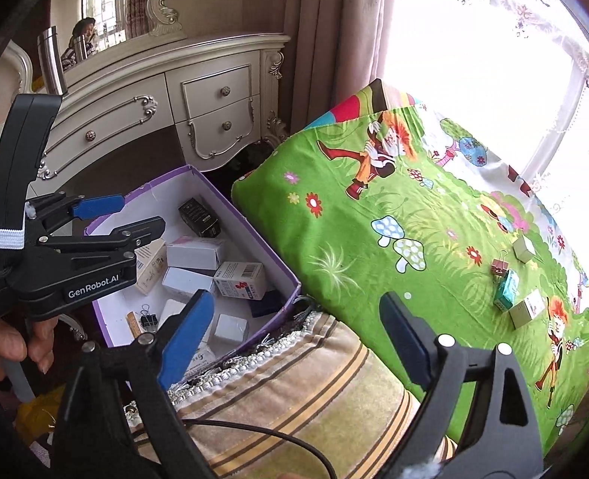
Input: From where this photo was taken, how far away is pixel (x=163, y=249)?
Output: Looks like 352 mm.
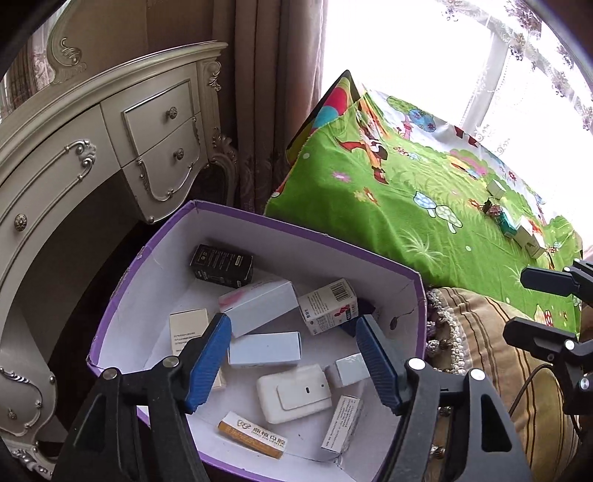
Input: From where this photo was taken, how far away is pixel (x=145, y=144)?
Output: Looks like 349 mm.
